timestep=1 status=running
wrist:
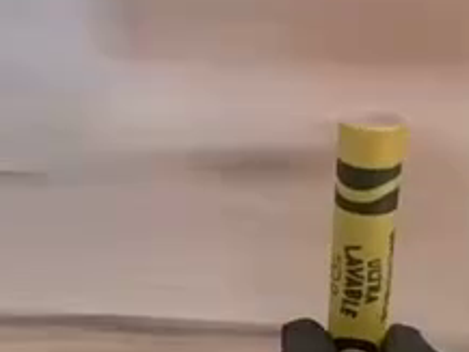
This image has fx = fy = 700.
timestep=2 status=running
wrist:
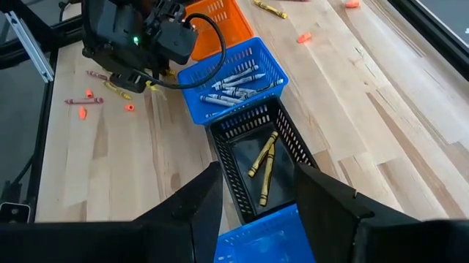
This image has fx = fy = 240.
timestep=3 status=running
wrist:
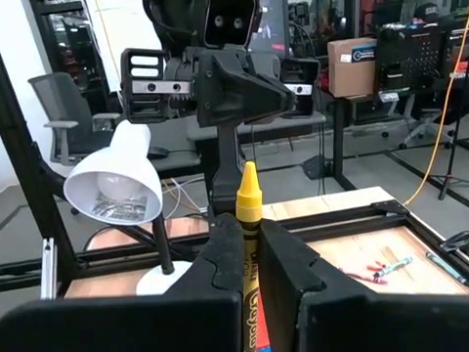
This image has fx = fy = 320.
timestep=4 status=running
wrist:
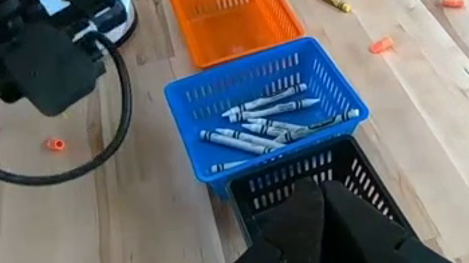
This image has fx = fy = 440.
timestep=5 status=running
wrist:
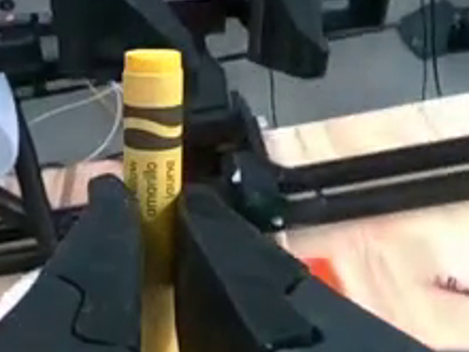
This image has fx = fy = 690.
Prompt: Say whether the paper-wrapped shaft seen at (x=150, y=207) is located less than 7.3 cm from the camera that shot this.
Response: No.

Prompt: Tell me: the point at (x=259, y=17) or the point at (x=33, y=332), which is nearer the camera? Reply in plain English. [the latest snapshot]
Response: Out of the point at (x=259, y=17) and the point at (x=33, y=332), closest to the camera is the point at (x=33, y=332).

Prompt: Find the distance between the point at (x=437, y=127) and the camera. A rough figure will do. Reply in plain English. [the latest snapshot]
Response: In camera coordinates, the point at (x=437, y=127) has a depth of 79 cm.

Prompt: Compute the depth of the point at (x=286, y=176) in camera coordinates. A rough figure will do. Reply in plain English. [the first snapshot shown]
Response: The z-distance from the camera to the point at (x=286, y=176) is 15 cm.

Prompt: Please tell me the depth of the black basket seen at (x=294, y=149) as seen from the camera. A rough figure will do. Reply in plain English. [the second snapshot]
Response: The camera is separated from the black basket seen at (x=294, y=149) by 34 cm.

